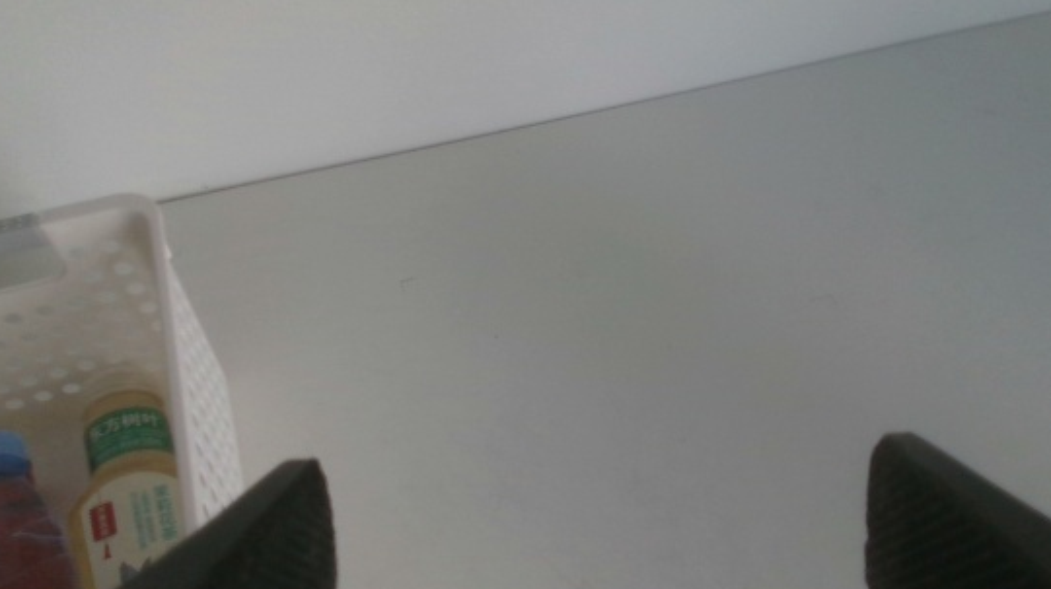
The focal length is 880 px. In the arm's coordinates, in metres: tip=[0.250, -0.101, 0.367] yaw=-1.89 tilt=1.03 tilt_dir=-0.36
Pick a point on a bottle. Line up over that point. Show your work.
Bottle: pixel (18, 574)
Where the gripper would land: below the image
Error right in the image: about -0.217 m
Error up in the image: about 0.082 m
Image right, in the arm's axes = (cos(yaw), sin(yaw)) = (cos(-1.89), sin(-1.89)) = (-0.314, -0.949)
Image up, in the arm's axes = (-sin(yaw), cos(yaw)) = (0.949, -0.314)
Move = error right * image right + error up * image up = -0.217 * (-0.314, -0.949) + 0.082 * (0.949, -0.314) = (0.146, 0.180) m
Target = tip + move = (0.250, -0.101) + (0.146, 0.180) = (0.396, 0.079) m
Length of the move = sqrt(0.146^2 + 0.180^2) = 0.232 m
Already lined up (within 0.02 m)? 0.232 >= 0.02, so no
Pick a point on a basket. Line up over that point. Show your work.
Basket: pixel (72, 302)
Where the gripper would land: below the image
Error right in the image: about -0.245 m
Error up in the image: about 0.225 m
Image right, in the arm's axes = (cos(yaw), sin(yaw)) = (cos(-1.89), sin(-1.89)) = (-0.314, -0.949)
Image up, in the arm's axes = (-sin(yaw), cos(yaw)) = (0.949, -0.314)
Move = error right * image right + error up * image up = -0.245 * (-0.314, -0.949) + 0.225 * (0.949, -0.314) = (0.290, 0.162) m
Target = tip + move = (0.250, -0.101) + (0.290, 0.162) = (0.540, 0.061) m
Length of the move = sqrt(0.290^2 + 0.162^2) = 0.332 m
Already lined up (within 0.02 m)? 0.332 >= 0.02, so no
